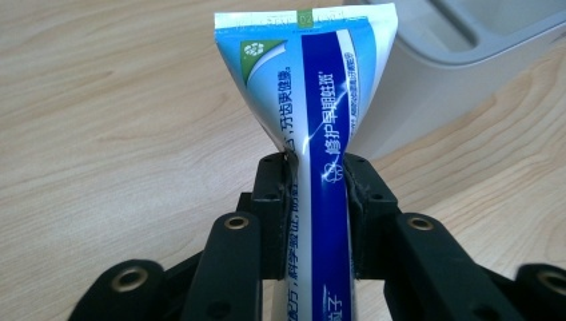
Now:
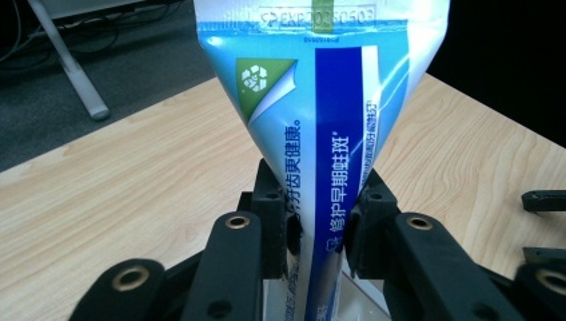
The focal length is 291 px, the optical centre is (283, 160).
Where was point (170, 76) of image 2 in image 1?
out of view
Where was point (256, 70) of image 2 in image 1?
moved
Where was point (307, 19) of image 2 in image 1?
moved
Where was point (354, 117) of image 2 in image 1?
moved
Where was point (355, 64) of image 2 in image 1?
moved
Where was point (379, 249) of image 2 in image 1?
on the gripper
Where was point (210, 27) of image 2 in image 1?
moved
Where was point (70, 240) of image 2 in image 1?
out of view
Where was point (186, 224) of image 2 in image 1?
[318, 0]
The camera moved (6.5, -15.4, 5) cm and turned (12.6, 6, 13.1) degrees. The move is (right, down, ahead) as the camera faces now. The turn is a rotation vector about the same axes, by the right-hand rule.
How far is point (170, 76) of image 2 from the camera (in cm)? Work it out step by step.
Match in image 1: out of view, so can't triangulate
Estimated depth ≈ 136.9 cm
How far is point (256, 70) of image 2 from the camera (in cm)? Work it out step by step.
Match in image 1: it moved, so can't triangulate
Estimated depth ≈ 7.4 cm
